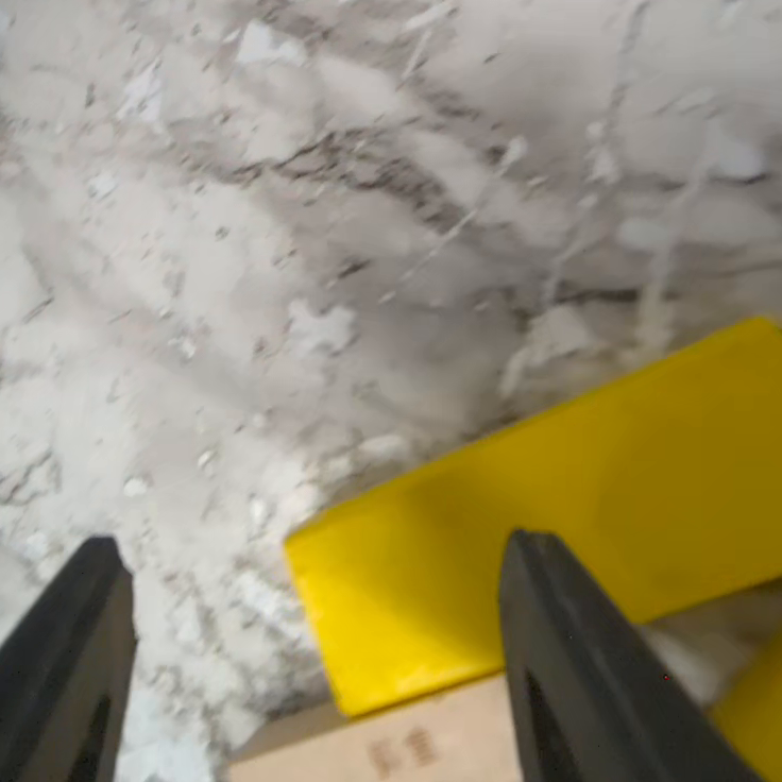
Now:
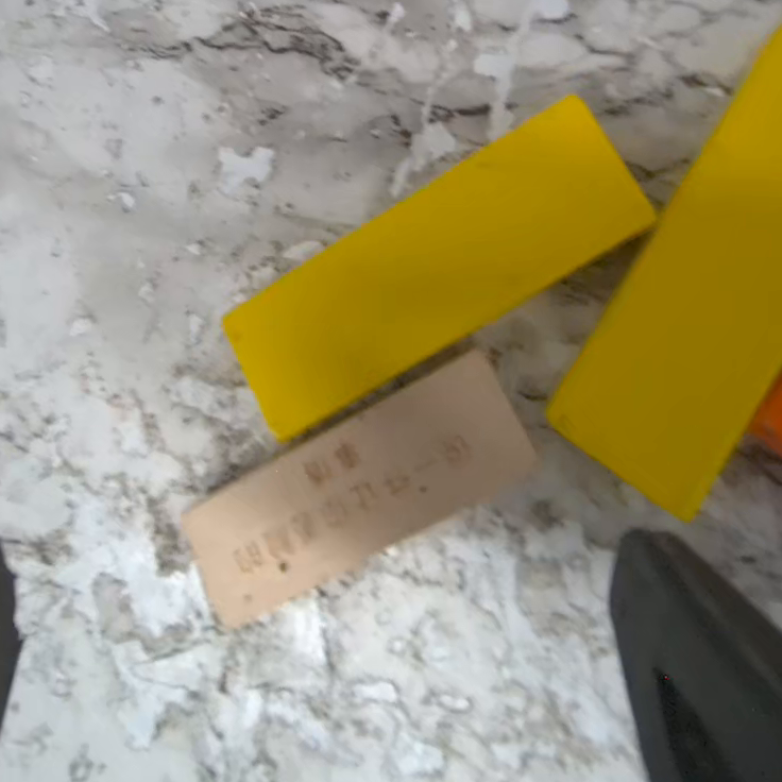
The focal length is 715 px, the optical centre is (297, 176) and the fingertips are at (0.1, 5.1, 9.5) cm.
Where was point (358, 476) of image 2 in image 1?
[435, 776]
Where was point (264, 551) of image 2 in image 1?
out of view
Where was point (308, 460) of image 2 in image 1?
[374, 740]
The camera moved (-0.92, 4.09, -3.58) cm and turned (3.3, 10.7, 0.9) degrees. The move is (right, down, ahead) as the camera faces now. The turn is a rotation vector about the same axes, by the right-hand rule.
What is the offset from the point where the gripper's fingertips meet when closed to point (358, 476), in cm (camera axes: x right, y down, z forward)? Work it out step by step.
In image 1: (435, 776)
Lens distortion: small
Without the rotation = (435, 776) rotated by (-3.3, -10.7, -0.9) degrees = (313, 835)
Shift in y = 835 - 476 = 359 px
Pixels from centre = 835 - 176 = 659 px
Depth = (focal length × move down - pixels from centre × move ahead) / shift = (715 × 4.09 - 659 × (-3.58)) / 359 = (2924.35 - (-2359.22)) / 359 = 5283.57 / 359 = 14.7 cm
Right of the camera ≈ 1.2 cm
Down from the camera ≈ 5.8 cm
Offset = (right, down, depth) - fingertips = (1.2, 5.8, 14.7) - (0.1, 5.1, 9.5) = (1.1, 0.7, 5.2) cm
Between the fingers? no
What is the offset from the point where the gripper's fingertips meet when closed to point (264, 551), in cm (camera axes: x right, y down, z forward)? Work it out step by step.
In image 1: out of view, so can't triangulate
Depth ≈ 15.4 cm
Right of the camera ≈ -0.7 cm
Down from the camera ≈ 7.6 cm
Offset = (right, down, depth) - fingertips = (-0.7, 7.6, 15.4) - (0.1, 5.1, 9.5) = (-0.8, 2.5, 5.9) cm
Between the fingers? no
